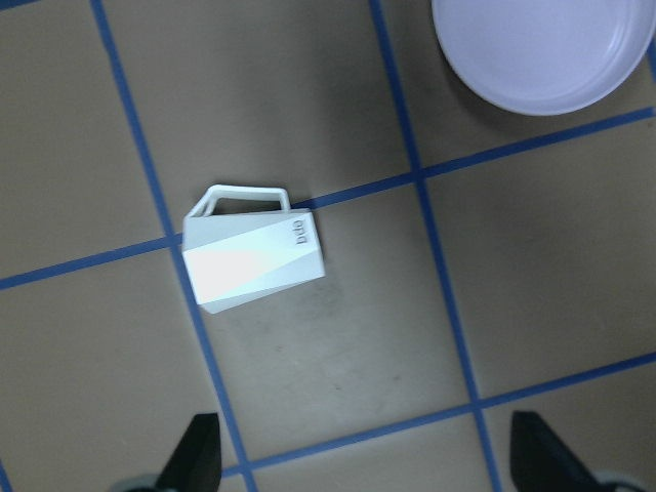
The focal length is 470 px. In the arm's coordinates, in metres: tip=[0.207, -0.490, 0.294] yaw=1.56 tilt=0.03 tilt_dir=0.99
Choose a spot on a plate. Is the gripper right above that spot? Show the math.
Plate: pixel (536, 56)
Spot straight below the gripper: (336, 270)
Error right in the image ≈ 0.183 m
Error up in the image ≈ 0.196 m
Image right, in the arm's axes = (cos(yaw), sin(yaw)) = (cos(1.56), sin(1.56)) = (0.011, 1.000)
Image up, in the arm's axes = (-sin(yaw), cos(yaw)) = (-1.000, 0.011)
Move = error right × image right + error up × image up = 0.183 × (0.011, 1.000) + 0.196 × (-1.000, 0.011) = (-0.194, 0.185) m
New position = tip + move = (0.207, -0.490) + (-0.194, 0.185) = (0.013, -0.305) m
Distance to move = √((-0.194)² + 0.185²) = 0.268 m
Lined up (within 0.02 m)? 0.268 ≥ 0.02, so no
